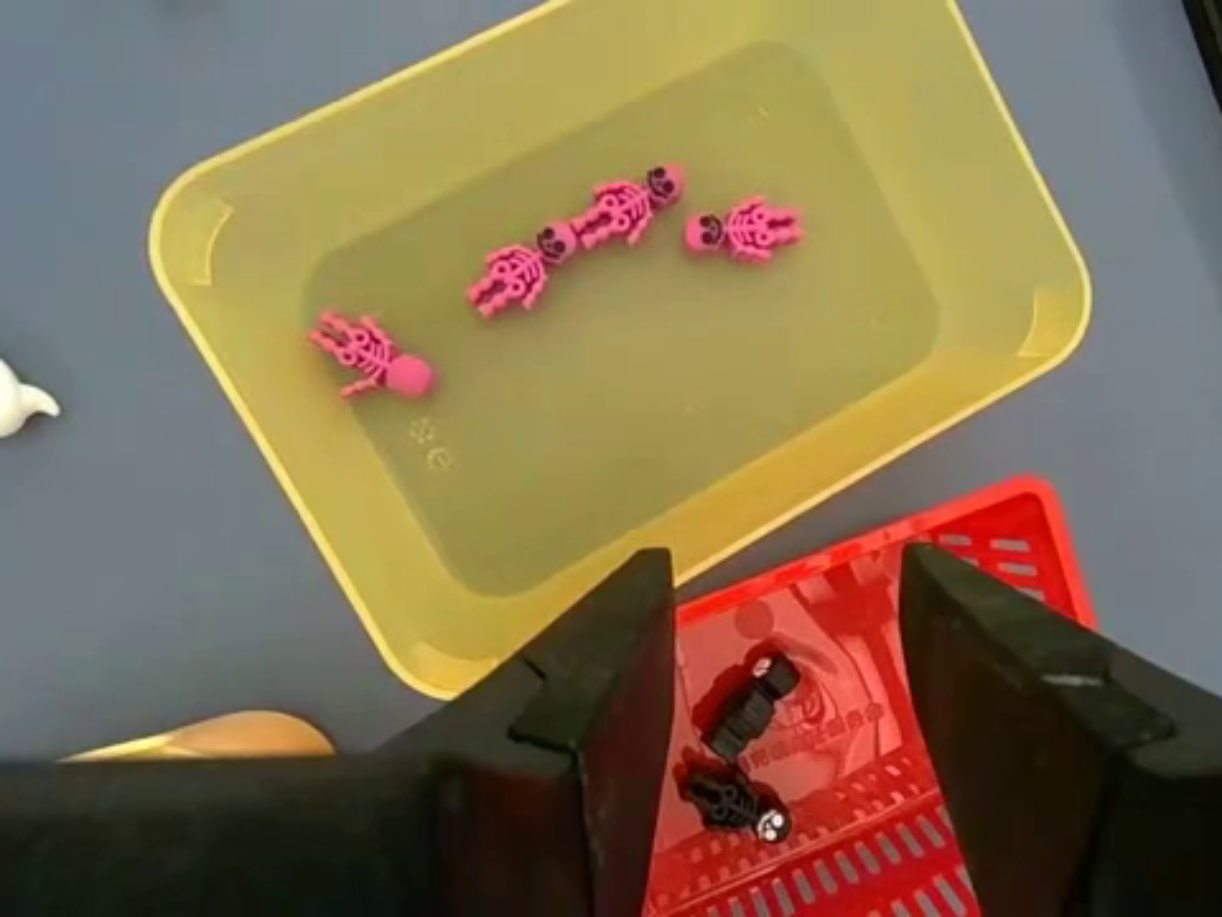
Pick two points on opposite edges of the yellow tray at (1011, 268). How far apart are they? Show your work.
Physical size ≈ 18.3 cm
Opposite edges: (269, 458), (999, 97)
Size in pixels = sqrt((999 - 269)^2 + (458 - 97)^2) = 814 px
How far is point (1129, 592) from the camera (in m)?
0.274
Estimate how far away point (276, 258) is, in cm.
21.1
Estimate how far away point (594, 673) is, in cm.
7.0
